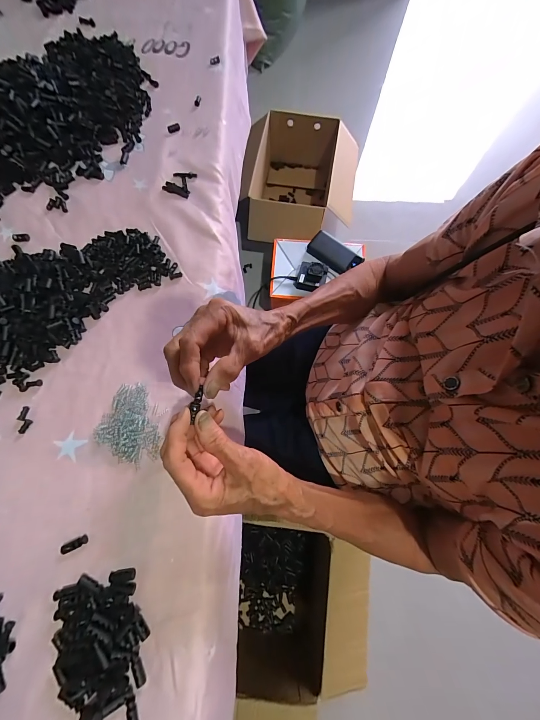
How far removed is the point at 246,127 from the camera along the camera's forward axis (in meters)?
0.58

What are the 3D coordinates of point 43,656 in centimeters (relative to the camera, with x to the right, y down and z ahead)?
(-21.8, 28.6, 28.2)

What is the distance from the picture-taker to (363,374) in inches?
13.91

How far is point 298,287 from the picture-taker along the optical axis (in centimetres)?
82.6

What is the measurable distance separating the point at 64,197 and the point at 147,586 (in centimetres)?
51.3

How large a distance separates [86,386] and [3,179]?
1.134ft

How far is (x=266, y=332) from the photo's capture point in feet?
0.92

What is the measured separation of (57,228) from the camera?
0.41 meters

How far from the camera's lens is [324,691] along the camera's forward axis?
0.56 m

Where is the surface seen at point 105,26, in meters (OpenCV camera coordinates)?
(-0.282, -0.571, 0.501)

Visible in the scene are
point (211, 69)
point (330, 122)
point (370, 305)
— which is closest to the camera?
point (370, 305)

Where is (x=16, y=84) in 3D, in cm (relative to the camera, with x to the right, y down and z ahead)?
(-36.9, -40.1, 42.5)

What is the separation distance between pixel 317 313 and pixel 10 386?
38.3 cm

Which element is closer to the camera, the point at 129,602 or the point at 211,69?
the point at 129,602

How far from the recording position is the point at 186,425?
240 mm

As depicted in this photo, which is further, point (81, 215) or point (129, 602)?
point (81, 215)

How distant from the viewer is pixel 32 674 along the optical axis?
0.920 ft

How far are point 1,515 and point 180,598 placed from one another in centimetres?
21.6

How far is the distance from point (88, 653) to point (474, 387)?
0.42 metres

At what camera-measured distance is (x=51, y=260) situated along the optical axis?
0.39 metres

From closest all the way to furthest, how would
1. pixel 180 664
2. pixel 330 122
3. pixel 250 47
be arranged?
1. pixel 180 664
2. pixel 250 47
3. pixel 330 122

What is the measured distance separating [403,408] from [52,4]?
888 millimetres

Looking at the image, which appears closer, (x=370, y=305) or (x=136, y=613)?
(x=136, y=613)
